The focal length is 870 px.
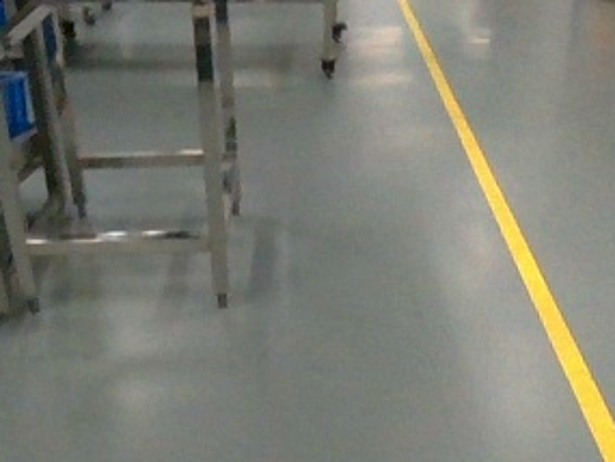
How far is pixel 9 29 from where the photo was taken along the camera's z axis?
2047 mm

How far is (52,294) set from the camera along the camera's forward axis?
2.227 meters

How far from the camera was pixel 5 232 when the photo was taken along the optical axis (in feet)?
6.909

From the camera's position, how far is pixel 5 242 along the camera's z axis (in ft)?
6.943
